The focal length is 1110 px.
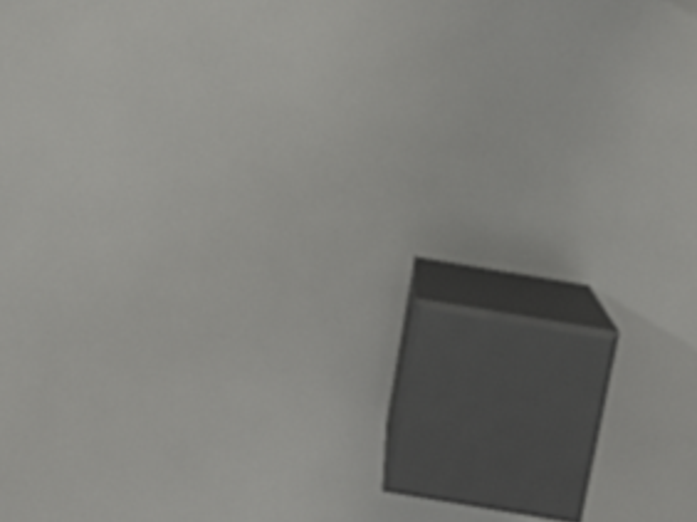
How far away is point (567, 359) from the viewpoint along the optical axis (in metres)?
0.203

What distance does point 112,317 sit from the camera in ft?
0.805

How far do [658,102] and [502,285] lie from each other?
0.051m

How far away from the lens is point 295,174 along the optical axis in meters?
0.236

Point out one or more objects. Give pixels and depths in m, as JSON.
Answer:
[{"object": "block", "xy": [498, 392], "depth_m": 0.205}]

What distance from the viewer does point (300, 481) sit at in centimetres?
25.1

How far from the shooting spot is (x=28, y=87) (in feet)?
0.772

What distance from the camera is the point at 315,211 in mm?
238

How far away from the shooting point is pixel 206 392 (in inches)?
9.77

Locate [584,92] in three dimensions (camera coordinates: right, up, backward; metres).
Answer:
(0.050, 0.035, -0.229)

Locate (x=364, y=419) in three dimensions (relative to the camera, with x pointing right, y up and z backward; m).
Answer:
(0.004, -0.035, -0.247)

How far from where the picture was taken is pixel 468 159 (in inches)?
9.19
